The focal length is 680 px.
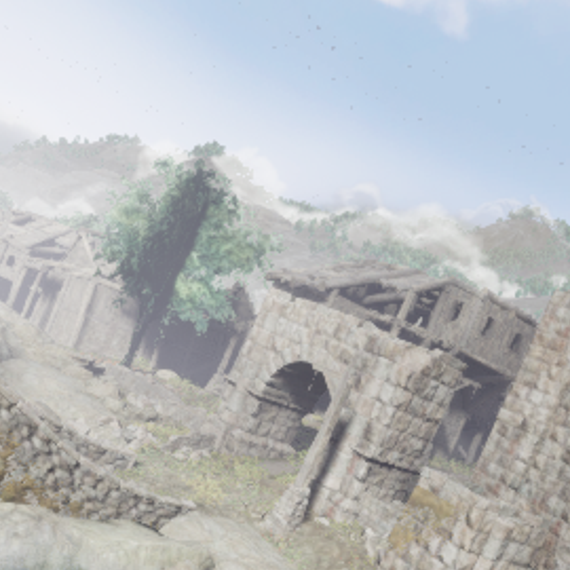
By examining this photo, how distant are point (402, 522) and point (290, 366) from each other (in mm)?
8877

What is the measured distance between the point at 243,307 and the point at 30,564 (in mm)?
43966

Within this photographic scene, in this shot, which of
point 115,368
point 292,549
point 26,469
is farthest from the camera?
point 115,368

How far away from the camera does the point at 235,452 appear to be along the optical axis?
2382cm

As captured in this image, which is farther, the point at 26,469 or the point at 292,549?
the point at 292,549

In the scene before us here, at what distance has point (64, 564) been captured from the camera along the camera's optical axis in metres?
13.7

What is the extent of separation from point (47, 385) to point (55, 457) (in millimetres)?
13443

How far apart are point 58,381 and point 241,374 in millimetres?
8680

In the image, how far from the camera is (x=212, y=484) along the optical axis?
2060cm

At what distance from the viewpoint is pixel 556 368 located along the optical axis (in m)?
17.1

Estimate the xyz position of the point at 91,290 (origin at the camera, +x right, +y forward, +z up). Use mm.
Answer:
(-13156, 46055, -629)

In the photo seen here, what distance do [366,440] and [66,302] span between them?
34024 mm

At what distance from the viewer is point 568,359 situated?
55.7 feet

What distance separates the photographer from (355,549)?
17746 mm

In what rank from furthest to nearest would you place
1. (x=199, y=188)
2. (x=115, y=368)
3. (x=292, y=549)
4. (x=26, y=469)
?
1. (x=199, y=188)
2. (x=115, y=368)
3. (x=292, y=549)
4. (x=26, y=469)

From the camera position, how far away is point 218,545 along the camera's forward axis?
16437 mm

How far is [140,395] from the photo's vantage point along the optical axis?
30.5 metres

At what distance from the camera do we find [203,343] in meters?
51.4

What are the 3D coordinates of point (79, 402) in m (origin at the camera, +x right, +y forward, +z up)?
(-8.26, 26.29, -4.76)

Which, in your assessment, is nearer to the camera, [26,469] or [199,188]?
[26,469]

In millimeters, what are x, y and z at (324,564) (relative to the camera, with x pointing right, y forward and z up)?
(1052, 17129, -7532)

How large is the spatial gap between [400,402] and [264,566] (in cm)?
692

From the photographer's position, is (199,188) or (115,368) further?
(199,188)
